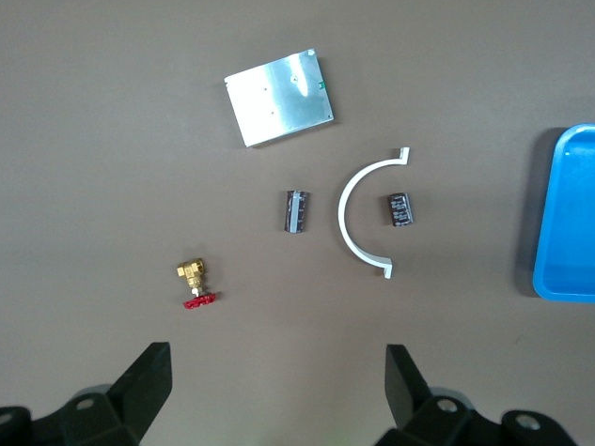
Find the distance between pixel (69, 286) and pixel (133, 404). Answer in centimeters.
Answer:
about 59.7 cm
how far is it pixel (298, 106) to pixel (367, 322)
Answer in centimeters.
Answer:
about 35.9 cm
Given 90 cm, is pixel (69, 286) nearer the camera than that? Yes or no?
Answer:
yes
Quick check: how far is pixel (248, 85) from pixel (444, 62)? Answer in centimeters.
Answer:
about 28.4 cm
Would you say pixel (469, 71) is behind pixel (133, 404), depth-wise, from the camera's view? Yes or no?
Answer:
yes
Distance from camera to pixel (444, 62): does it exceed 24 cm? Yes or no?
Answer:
yes
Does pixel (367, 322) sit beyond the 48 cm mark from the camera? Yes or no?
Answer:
yes
